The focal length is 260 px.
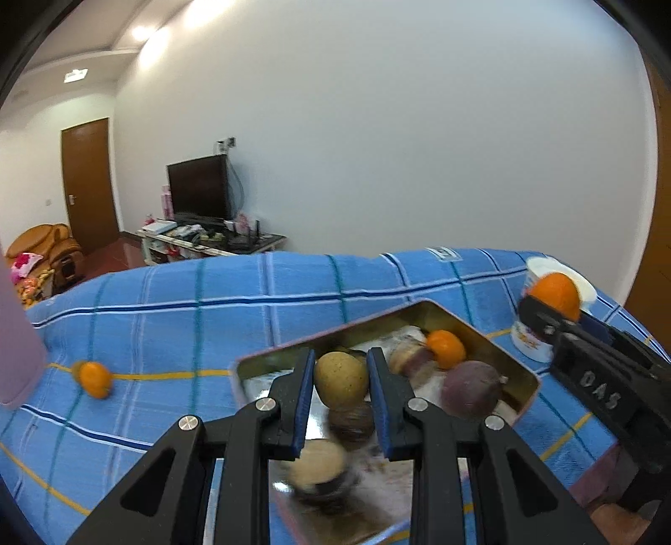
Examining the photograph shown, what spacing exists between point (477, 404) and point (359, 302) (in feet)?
0.53

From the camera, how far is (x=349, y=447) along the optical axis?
16.0cm

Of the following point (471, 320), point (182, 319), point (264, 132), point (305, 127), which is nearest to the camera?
point (182, 319)

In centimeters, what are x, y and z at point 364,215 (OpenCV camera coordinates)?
(13.5, -36.6, 124.8)

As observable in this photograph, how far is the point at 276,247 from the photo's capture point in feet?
4.96

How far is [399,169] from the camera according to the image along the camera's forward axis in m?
1.06

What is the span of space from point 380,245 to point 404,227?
0.536 feet

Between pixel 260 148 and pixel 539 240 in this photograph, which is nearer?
pixel 539 240

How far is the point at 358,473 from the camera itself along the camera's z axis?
142 mm

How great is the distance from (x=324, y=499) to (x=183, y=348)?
19.2 cm

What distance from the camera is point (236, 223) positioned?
146.3 cm

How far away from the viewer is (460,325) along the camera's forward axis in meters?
0.22

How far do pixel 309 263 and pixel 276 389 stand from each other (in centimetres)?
20.8

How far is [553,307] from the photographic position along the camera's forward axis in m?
0.11

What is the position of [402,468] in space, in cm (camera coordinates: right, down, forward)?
(4.5, 12.4, 14.3)

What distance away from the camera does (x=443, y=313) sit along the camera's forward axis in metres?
0.24

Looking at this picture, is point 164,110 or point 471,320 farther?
point 164,110
